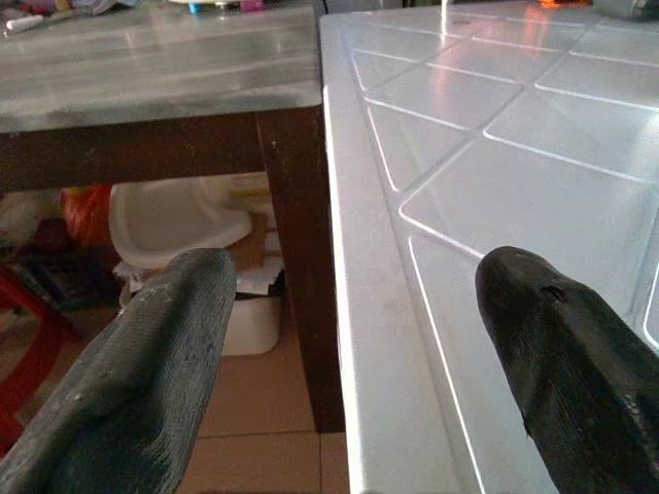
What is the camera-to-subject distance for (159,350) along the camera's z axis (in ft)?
0.205

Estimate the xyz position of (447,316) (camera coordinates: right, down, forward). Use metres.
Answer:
(0.041, 0.025, 0.147)

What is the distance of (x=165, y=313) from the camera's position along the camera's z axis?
69 millimetres

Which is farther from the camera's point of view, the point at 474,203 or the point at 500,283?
the point at 474,203

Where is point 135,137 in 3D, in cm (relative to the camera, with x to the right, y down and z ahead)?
(-18.4, -10.1, 38.6)

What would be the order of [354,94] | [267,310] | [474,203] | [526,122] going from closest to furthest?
[474,203] → [526,122] → [354,94] → [267,310]

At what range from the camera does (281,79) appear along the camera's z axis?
14.84 inches

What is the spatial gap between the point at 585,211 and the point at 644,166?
0.207 feet

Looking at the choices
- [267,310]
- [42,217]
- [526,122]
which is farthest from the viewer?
[42,217]

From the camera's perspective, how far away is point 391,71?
14.92 inches

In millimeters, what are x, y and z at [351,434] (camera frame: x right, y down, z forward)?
(5, 54, 119)

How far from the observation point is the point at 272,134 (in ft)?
1.273

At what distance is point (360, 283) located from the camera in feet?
0.541

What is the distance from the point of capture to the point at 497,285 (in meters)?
0.092

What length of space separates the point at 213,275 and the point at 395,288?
0.290 ft

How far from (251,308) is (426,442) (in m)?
0.798

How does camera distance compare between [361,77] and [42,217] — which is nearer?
[361,77]

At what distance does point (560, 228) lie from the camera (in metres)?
0.182

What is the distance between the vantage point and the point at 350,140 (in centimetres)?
27.0

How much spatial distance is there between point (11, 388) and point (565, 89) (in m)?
1.062

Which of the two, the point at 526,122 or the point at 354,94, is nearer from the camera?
the point at 526,122

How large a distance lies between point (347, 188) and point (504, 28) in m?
0.395

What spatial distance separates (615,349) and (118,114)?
399mm
